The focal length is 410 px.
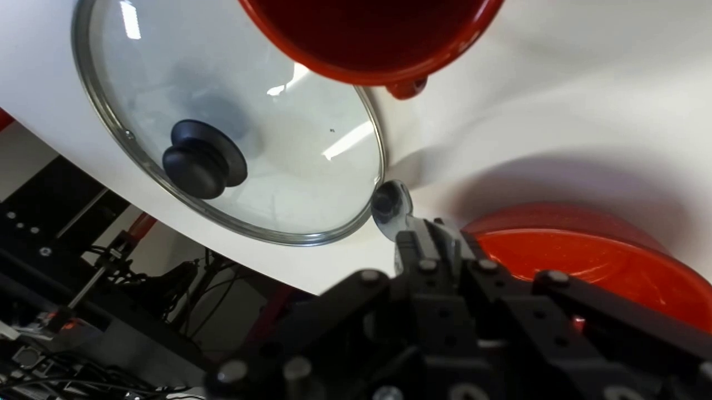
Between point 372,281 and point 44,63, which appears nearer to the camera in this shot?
point 372,281

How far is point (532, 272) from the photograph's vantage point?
0.32 metres

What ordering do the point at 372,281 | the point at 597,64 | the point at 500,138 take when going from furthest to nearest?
the point at 500,138, the point at 597,64, the point at 372,281

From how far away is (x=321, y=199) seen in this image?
339mm

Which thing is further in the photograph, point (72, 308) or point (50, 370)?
point (50, 370)

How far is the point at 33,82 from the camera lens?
14.12 inches

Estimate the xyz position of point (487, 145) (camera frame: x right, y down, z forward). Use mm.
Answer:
(82, -34, 254)

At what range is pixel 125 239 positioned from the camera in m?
0.49

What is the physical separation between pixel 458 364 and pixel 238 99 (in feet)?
0.83

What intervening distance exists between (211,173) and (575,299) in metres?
0.23

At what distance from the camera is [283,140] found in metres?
0.30

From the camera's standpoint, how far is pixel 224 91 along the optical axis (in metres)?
0.29

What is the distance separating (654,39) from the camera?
185mm

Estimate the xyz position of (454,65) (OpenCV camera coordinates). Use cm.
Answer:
(5.4, -7.4, 22.3)

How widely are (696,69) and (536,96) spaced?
6.8 cm

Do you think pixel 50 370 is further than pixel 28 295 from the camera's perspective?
Yes

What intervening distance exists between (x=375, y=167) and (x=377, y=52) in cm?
14.3

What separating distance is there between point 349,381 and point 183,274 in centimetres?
65.7

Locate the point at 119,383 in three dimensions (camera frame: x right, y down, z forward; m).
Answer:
(-0.436, 0.340, 0.756)

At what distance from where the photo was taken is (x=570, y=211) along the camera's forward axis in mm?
229

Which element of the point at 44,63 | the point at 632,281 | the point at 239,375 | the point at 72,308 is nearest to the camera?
the point at 239,375

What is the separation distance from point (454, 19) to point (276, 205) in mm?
258

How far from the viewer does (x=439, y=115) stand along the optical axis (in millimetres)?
249
